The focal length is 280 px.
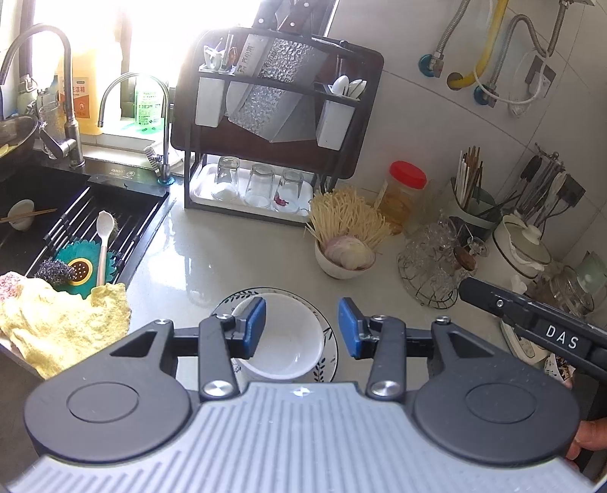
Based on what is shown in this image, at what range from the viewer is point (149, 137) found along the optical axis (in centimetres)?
65.7

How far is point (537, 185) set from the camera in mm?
581

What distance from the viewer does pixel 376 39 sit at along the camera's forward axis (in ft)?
1.549

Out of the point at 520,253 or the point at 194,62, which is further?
the point at 520,253

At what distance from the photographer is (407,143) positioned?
62.9cm

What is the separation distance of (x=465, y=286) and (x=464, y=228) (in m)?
0.486

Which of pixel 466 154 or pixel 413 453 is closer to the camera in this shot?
pixel 413 453

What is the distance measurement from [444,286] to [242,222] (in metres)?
0.431

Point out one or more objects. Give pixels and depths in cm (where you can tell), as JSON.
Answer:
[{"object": "sink", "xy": [23, 190]}, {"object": "white spoon", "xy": [103, 247], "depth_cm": 49.6}]

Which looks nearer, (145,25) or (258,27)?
(258,27)

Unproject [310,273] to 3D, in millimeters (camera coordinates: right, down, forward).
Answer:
(15, 67, 535)

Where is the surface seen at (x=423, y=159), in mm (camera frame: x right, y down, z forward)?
(304, -199, 654)

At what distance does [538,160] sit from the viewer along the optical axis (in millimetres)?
548

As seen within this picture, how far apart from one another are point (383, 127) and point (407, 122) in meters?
0.061

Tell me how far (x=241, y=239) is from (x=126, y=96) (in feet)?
1.968

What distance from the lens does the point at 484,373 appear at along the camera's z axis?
0.185 feet

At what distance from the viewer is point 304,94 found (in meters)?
0.436

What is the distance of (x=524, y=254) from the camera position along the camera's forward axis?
49.8cm
